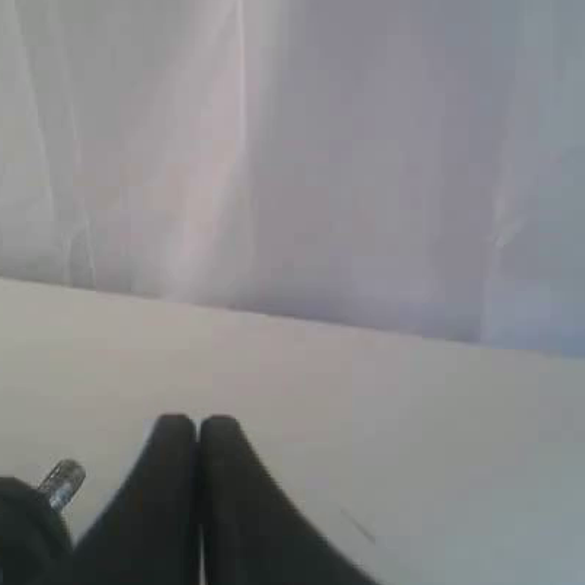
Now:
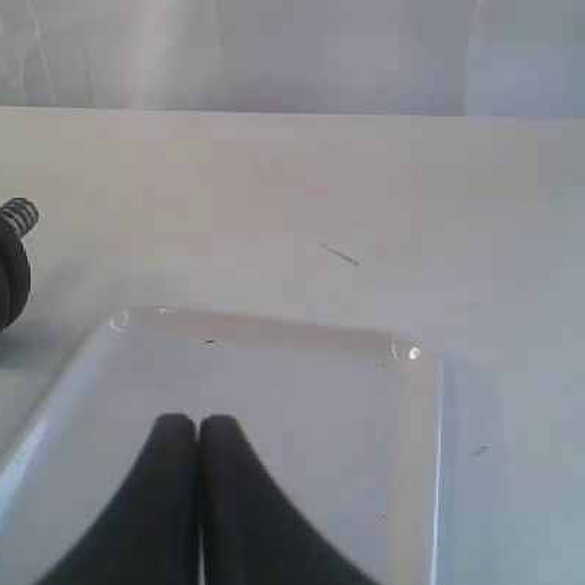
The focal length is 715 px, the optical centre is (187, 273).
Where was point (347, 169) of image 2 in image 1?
[368, 404]
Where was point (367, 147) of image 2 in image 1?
[388, 375]
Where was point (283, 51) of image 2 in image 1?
[311, 263]
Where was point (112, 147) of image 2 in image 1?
[150, 352]
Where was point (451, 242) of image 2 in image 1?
[464, 516]
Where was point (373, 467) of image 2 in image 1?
out of view
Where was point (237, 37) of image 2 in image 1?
[270, 247]
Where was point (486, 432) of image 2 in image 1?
out of view
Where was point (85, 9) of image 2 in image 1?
[131, 208]
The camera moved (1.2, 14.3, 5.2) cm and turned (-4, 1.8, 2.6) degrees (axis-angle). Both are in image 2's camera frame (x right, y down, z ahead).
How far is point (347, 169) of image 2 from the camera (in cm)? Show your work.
Same point in image 1: (368, 404)
Lens distortion: small
With the camera's turn undone = (368, 404) rotated by (4, -1.8, -2.6) degrees = (347, 345)
Shift in y = 345 - 169 = 176 px
Pixels from centre = 345 - 273 = 72 px
Depth = (focal length * move down - pixels from centre * move ahead) / shift = (715 * 14.3 - 72 * 5.2) / 176 = (10224.5 - 374.4) / 176 = 9850.1 / 176 = 56.0 cm
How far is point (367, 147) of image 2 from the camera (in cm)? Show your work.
Same point in image 1: (388, 375)
Lens distortion: small
With the camera's turn undone = (388, 375) rotated by (4, -1.8, -2.6) degrees = (366, 315)
Shift in y = 315 - 147 = 168 px
Pixels from centre = 315 - 273 = 42 px
Depth = (focal length * move down - pixels from centre * move ahead) / shift = (715 * 14.3 - 42 * 5.2) / 168 = (10224.5 - 218.4) / 168 = 10006.1 / 168 = 59.6 cm
